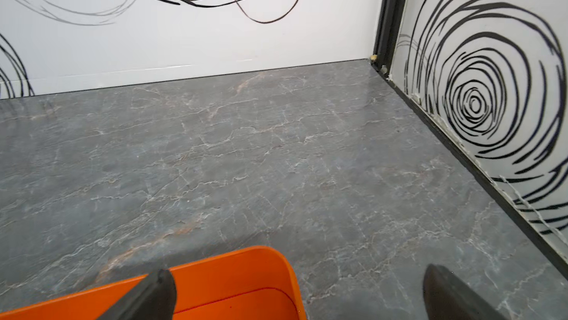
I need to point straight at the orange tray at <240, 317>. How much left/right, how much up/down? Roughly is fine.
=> 0.04 m left; 0.09 m down
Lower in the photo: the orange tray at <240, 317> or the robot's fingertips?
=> the orange tray at <240, 317>
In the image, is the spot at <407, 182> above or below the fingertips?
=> above
